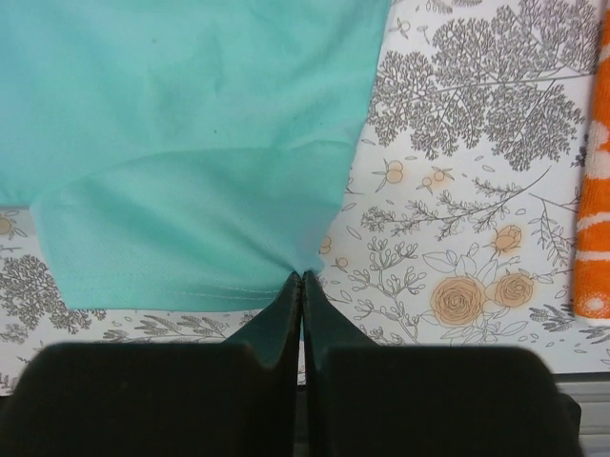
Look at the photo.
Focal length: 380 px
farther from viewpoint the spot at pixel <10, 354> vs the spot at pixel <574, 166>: the spot at pixel <10, 354>
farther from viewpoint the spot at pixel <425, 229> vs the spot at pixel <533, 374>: the spot at pixel <425, 229>
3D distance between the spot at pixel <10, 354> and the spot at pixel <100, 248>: 15.4cm
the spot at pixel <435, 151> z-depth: 24.9cm
